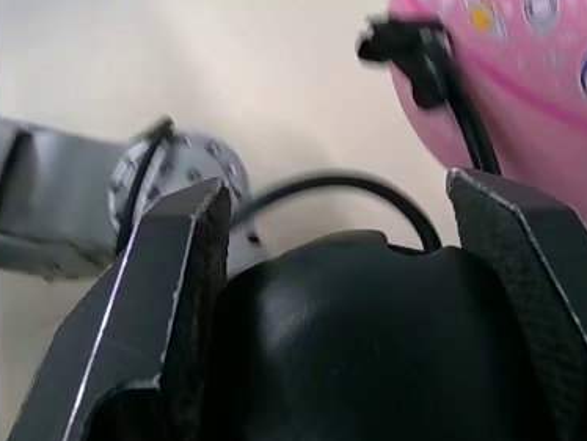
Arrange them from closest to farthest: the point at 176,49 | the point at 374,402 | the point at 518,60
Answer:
the point at 374,402 → the point at 518,60 → the point at 176,49

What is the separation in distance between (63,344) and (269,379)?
0.023m

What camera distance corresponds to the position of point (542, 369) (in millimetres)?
72

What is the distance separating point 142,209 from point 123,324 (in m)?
0.172

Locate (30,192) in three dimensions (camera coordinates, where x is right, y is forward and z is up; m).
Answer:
(-0.104, 0.241, 0.011)

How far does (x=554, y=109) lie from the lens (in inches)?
8.30

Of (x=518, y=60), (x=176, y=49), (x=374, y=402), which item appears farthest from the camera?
(x=176, y=49)

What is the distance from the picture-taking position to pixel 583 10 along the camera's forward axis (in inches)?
7.68

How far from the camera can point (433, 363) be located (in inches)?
2.86

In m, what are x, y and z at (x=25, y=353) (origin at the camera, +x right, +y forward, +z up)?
(-0.133, 0.309, -0.066)

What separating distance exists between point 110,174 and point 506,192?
19.6cm

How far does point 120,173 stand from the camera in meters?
0.245

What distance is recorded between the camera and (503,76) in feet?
0.696

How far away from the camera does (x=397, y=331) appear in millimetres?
75

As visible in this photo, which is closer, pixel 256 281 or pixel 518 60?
pixel 256 281

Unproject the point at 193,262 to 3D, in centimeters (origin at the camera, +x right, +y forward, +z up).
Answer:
(-1.2, 7.7, -0.5)

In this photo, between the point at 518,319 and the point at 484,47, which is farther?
the point at 484,47

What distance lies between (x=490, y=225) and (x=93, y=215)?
19.2cm

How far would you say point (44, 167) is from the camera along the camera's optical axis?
0.801 feet

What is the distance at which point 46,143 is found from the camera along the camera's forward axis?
0.247m

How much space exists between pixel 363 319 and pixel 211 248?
0.024 meters

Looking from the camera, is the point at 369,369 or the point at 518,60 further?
the point at 518,60

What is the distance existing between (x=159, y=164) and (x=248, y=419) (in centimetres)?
18.1
